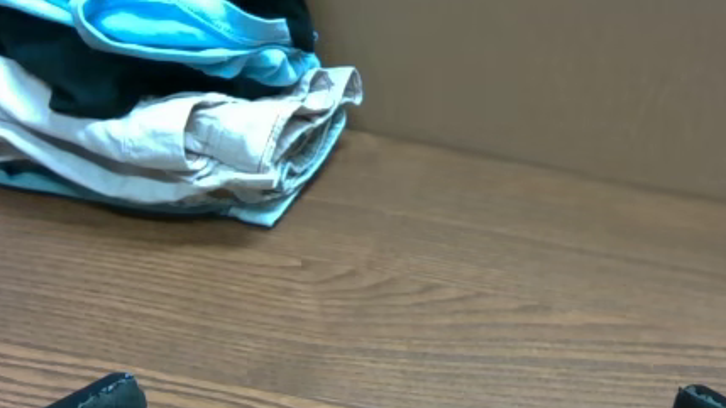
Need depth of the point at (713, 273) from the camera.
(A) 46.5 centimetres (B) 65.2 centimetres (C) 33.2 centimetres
A
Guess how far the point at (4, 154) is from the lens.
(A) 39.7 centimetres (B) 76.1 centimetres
A
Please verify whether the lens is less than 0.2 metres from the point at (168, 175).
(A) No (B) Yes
A
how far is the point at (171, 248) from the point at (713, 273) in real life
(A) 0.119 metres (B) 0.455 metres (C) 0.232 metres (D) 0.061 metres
B
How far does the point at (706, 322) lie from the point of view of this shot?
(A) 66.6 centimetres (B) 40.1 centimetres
B
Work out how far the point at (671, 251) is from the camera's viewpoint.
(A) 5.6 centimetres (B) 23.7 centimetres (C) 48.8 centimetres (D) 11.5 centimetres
C
